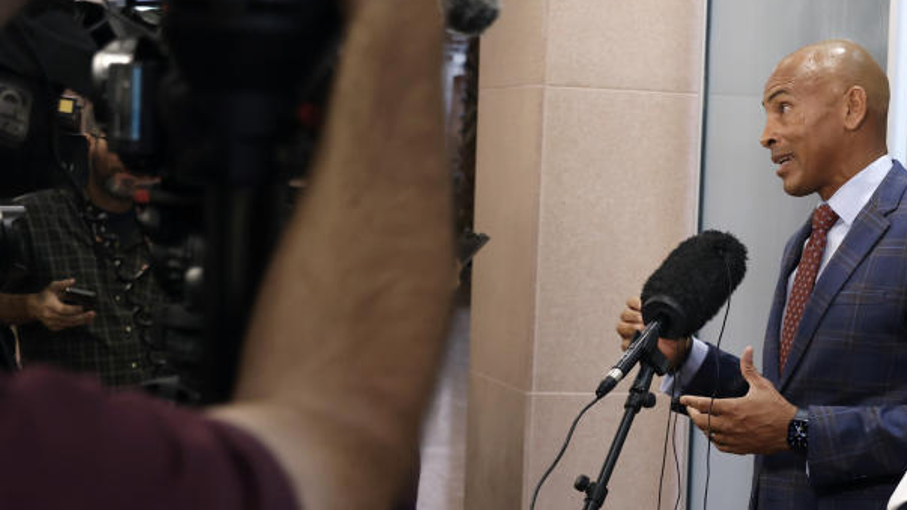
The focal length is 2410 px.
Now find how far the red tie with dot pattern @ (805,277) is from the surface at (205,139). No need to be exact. It's about 1.9 m.
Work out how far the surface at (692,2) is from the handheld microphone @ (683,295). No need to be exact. About 2.1 m apart.
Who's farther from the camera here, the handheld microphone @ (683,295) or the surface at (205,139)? I'd go with the handheld microphone @ (683,295).
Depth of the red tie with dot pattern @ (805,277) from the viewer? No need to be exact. That's 3.6 m.
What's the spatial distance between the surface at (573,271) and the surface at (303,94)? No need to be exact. Around 3.4 m.
